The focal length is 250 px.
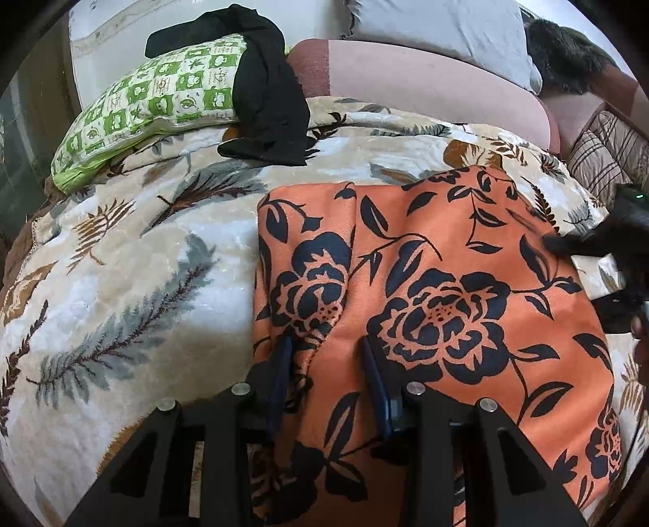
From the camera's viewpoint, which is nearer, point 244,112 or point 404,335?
point 404,335

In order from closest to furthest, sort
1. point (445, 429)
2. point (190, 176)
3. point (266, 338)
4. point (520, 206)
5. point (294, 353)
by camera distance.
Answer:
point (445, 429) → point (294, 353) → point (266, 338) → point (520, 206) → point (190, 176)

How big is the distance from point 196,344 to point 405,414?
130 millimetres

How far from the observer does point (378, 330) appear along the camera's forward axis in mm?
108

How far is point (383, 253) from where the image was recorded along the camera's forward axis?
0.128 metres

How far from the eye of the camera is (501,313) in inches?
4.06

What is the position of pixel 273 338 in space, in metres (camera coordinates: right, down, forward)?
(-0.023, 0.028, 0.113)

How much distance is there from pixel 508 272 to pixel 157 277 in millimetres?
240

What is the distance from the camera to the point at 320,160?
29.6cm

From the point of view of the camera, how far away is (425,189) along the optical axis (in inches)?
5.99

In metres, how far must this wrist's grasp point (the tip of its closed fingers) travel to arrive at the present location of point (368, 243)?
0.059

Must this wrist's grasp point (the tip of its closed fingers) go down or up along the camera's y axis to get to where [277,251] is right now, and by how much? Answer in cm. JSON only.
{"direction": "up", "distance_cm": 4.9}

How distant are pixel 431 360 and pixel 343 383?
0.041 metres

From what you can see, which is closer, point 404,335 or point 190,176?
point 404,335

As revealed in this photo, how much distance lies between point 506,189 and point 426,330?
0.481ft

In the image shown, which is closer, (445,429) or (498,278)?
(445,429)

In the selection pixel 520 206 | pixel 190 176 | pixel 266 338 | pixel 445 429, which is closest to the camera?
pixel 445 429

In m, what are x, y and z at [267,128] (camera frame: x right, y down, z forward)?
(-0.078, -0.211, 0.297)

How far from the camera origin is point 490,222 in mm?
138

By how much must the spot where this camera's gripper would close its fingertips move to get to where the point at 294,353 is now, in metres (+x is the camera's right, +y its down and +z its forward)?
(-0.012, -0.004, -0.031)

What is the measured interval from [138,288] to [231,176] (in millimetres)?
173

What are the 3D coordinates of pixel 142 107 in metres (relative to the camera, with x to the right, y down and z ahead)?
(-0.285, -0.269, 0.240)

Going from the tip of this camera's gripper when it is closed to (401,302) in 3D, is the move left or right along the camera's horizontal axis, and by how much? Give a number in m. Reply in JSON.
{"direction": "right", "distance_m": 0.037}

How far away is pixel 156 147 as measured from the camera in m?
0.305

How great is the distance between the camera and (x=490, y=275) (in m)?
0.118

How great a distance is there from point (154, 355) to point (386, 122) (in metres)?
0.446

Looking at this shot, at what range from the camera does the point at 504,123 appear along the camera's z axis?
0.392 metres
